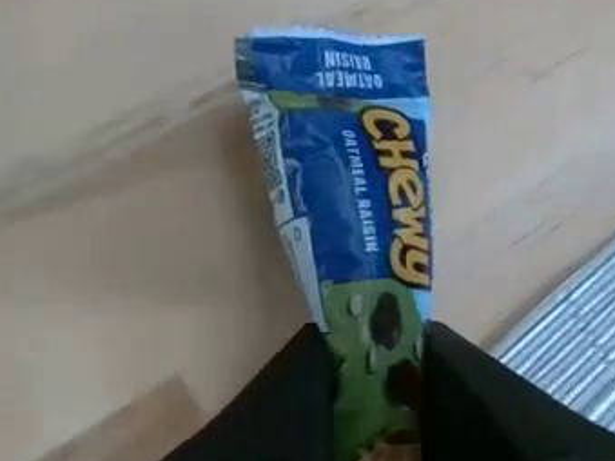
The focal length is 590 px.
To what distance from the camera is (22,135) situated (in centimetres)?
11.6

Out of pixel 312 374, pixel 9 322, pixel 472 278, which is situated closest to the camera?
pixel 312 374

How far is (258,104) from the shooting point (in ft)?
0.338

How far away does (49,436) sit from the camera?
107 millimetres

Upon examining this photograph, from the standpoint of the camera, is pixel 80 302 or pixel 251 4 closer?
pixel 80 302

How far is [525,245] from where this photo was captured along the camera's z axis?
0.451 ft

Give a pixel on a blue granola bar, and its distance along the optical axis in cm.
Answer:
(349, 171), 9.7 cm

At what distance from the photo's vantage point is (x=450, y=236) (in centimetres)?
13.3

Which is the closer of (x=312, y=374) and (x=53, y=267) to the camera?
(x=312, y=374)

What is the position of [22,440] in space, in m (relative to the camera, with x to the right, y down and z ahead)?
(-0.052, 0.038, 0.106)

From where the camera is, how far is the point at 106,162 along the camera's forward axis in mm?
119

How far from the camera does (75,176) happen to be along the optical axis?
11.7cm

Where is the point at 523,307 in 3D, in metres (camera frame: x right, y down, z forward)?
(0.050, 0.018, 0.134)

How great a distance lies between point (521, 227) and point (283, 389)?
8.4 centimetres

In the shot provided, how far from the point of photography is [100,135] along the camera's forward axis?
0.120 meters

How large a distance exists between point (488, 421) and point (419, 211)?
1.60 inches

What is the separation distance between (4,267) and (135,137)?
0.116 ft

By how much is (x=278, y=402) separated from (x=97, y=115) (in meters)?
0.076
